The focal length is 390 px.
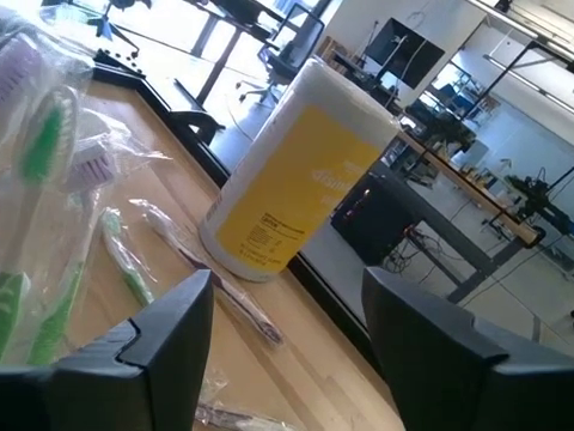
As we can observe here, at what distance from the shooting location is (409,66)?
3.234 metres

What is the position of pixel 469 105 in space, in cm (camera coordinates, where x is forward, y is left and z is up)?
(416.6, -188.6, 113.9)

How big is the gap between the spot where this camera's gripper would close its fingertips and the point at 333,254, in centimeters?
267.9

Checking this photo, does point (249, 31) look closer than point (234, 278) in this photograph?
No

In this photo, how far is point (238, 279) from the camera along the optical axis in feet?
1.326

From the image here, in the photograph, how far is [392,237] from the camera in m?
2.890

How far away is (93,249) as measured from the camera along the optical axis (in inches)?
12.26

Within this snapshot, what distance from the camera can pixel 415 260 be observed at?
3213 mm

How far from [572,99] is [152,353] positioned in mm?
4744

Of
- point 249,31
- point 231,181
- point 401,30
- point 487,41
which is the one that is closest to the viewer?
point 231,181

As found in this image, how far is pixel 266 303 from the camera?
40.1 cm

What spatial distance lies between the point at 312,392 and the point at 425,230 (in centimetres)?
299.5

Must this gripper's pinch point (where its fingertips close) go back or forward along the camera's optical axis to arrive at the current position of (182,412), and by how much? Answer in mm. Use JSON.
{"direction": "back", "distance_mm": 35}

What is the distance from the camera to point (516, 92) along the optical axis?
403.3 centimetres

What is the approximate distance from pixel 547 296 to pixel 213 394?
437.8 centimetres

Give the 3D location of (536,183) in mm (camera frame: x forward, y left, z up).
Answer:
(3212, -1969, 251)

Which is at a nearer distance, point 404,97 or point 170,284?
point 170,284

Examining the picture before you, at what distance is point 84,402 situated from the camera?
39 mm

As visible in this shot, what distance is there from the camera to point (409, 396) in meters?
0.083

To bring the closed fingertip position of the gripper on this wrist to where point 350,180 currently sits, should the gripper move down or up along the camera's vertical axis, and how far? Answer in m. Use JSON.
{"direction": "up", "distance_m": 0.052}

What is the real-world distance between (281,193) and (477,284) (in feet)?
9.792

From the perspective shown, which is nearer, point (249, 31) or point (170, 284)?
point (170, 284)

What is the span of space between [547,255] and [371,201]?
7.001ft

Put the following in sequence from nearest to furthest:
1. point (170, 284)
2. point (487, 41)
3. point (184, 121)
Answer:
point (170, 284) → point (184, 121) → point (487, 41)

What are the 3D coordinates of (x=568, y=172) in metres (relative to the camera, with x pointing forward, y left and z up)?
(3.716, -2.561, 0.388)

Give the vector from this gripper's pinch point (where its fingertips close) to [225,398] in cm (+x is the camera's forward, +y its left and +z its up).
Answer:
(17.1, 4.7, -11.5)

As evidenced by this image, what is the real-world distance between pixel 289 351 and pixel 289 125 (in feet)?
0.685
